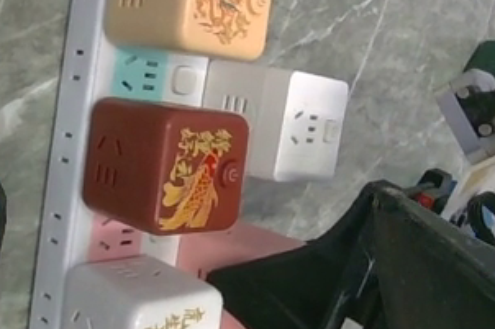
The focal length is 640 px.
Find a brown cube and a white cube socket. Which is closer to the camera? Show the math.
Brown cube: at (166, 162), depth ≈ 27.5 cm
White cube socket: at (292, 108), depth ≈ 33.4 cm
Depths: 27.5 < 33.4
Closer: brown cube
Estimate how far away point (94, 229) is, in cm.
32.6
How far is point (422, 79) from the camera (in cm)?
61.5
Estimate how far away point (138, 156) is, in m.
0.283
